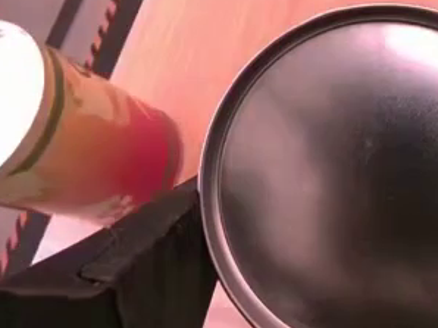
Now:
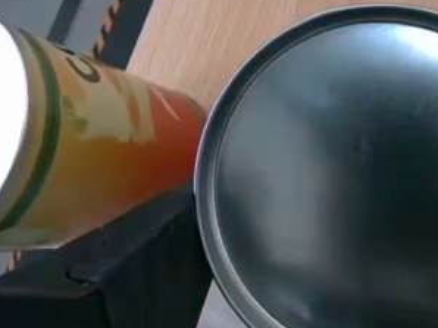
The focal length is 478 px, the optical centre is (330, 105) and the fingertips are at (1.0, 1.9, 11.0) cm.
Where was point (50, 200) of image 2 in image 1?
[54, 155]
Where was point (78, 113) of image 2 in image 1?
[77, 94]
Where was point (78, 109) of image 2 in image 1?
[77, 92]
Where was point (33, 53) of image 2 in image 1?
[47, 53]
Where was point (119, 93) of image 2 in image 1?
[105, 90]
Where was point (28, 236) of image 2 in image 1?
[36, 184]
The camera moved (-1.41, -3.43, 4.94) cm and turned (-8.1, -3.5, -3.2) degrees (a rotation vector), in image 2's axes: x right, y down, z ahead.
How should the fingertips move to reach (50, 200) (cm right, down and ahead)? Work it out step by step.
Match in image 1: (54, 155)
Lens distortion: small
With the camera's turn undone = (54, 155) rotated by (8.1, 3.5, 3.2) degrees = (92, 73)
Parallax in y = 73 − 200 = -127 px
Pixels from centre = 73 − 105 = -32 px
Depth = (focal length × move down − pixels from centre × move ahead) ÷ parallax = (478 × (-3.43) − (-32) × 4.94) ÷ (-127) = (-1639.54 − (-158.08)) ÷ (-127) = -1481.46 ÷ (-127) = 11.7 cm
Right of the camera = (x − centre x) × depth ÷ focal length = (50 − 330) × 11.7 ÷ 478 = -6.9 cm
Down from the camera = (y − centre y) × depth ÷ focal length = (200 − 105) × 11.7 ÷ 478 = 2.3 cm
Offset = (right, down, depth) − fingertips = (-6.9, 2.3, 11.7) − (1.0, 1.9, 11.0) = (-7.9, 0.4, 0.7) cm
Between the fingers? no
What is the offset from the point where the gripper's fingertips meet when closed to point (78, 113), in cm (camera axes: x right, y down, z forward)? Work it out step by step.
Match in image 1: (77, 94)
Lens distortion: small
With the camera's turn undone = (77, 94) rotated by (8.1, 3.5, 3.2) degrees = (113, 14)
Parallax in y = 14 − 113 = -99 px
Pixels from centre = 14 − 105 = -91 px
Depth = (focal length × move down − pixels from centre × move ahead) ÷ parallax = (478 × (-3.43) − (-91) × 4.94) ÷ (-99) = (-1639.54 − (-449.54)) ÷ (-99) = -1190 ÷ (-99) = 12.0 cm
Right of the camera = (x − centre x) × depth ÷ focal length = (78 − 330) × 12.0 ÷ 478 = -6.3 cm
Down from the camera = (y − centre y) × depth ÷ focal length = (113 − 105) × 12.0 ÷ 478 = 0.2 cm
Offset = (right, down, depth) − fingertips = (-6.3, 0.2, 12.0) − (1.0, 1.9, 11.0) = (-7.3, -1.7, 1.0) cm
Between the fingers? no
